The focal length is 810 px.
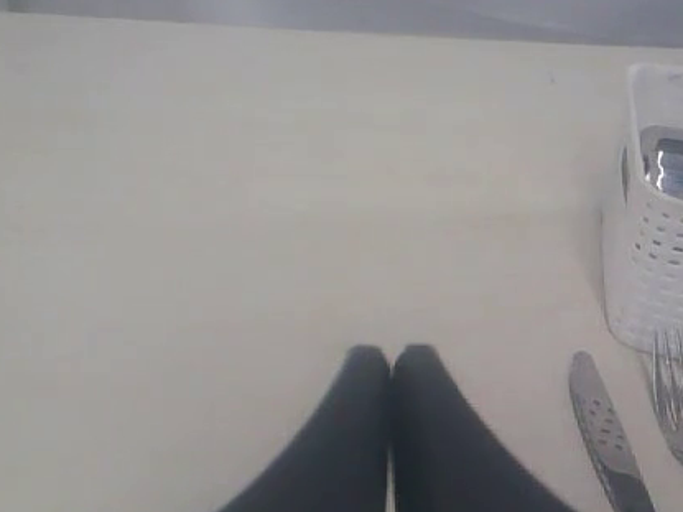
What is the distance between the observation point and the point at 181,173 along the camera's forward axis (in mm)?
491

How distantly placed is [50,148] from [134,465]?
25.0 cm

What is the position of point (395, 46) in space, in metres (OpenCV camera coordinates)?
(0.044, -0.172, 0.656)

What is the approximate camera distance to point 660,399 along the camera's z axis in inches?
14.35

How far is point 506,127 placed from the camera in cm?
55.8

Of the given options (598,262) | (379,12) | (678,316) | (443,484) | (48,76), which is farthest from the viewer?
(379,12)

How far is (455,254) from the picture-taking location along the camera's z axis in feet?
1.446

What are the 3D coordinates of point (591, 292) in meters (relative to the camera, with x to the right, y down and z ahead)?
(0.132, 0.019, 0.422)

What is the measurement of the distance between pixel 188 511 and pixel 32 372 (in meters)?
0.103

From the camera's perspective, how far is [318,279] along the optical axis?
41.9cm

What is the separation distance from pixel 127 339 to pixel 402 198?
18.1 centimetres

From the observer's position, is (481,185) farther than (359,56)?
No

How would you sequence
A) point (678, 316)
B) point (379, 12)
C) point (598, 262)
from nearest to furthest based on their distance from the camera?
1. point (678, 316)
2. point (598, 262)
3. point (379, 12)

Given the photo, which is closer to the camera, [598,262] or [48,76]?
[598,262]

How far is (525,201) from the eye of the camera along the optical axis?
0.486 metres

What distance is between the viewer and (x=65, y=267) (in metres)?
0.420

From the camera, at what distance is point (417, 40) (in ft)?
2.186

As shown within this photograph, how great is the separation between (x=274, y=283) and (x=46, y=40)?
0.329 meters

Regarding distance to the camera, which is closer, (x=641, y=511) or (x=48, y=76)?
(x=641, y=511)

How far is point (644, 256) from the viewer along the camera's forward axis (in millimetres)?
363

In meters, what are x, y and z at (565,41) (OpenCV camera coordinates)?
(0.228, -0.218, 0.802)

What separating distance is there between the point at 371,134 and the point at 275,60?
4.93 inches

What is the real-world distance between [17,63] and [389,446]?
1.887 ft
